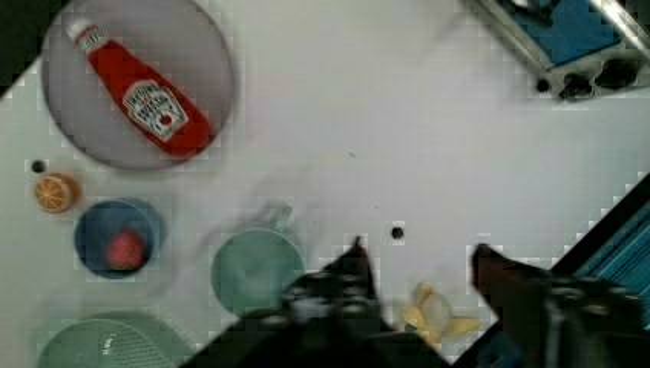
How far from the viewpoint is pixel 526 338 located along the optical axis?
0.442 feet

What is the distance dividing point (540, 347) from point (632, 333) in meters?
0.031

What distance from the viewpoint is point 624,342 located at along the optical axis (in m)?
0.092

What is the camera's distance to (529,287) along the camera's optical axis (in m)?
0.133

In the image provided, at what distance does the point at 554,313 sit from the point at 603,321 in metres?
0.015

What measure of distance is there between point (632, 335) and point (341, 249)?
1.692ft

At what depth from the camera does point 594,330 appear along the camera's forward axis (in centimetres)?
10.3

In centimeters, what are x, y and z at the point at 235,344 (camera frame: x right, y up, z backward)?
(-2.0, -3.3, -9.6)

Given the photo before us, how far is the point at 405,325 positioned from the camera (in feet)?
1.944

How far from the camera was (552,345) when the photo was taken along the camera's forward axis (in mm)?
123

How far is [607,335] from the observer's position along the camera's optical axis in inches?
3.83

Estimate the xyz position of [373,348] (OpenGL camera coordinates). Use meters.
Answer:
(0.007, -0.031, -0.087)

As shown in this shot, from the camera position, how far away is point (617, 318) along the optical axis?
4.46 inches

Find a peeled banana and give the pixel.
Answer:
[431, 315]
